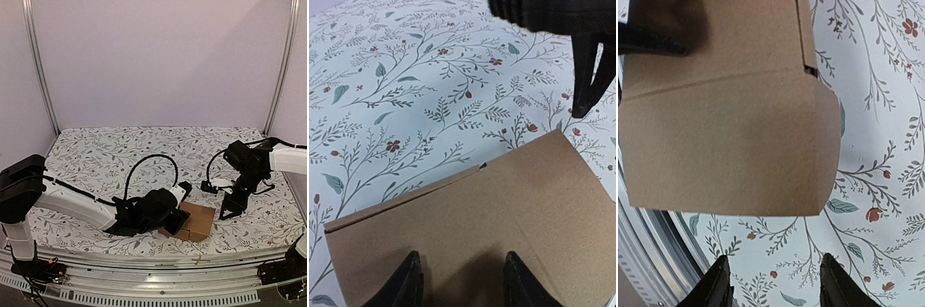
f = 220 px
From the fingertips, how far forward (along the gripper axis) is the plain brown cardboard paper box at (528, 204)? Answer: 2.7 cm
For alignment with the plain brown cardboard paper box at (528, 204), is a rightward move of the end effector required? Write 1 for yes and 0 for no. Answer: 1
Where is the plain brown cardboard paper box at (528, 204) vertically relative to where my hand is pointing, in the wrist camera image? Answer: Up: 1.3 cm
